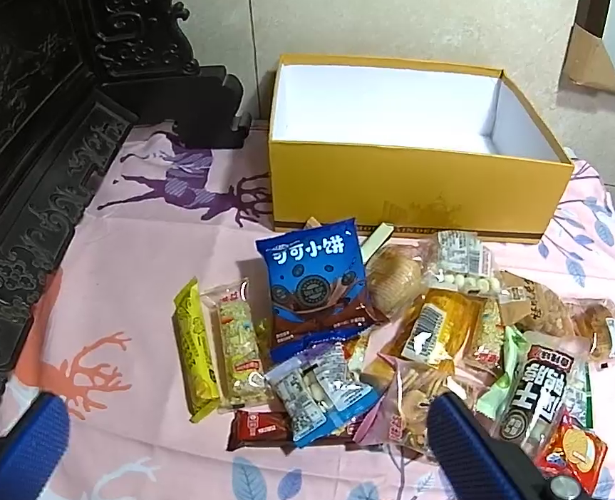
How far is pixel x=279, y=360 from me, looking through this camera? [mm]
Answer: About 353 mm.
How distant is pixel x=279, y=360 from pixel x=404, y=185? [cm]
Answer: About 21.0 cm.
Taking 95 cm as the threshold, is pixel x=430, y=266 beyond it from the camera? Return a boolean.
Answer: False
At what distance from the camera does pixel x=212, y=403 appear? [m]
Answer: About 0.333 m.
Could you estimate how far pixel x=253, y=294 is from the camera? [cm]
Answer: About 42.9 cm.
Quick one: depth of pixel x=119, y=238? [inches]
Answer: About 18.8 in.
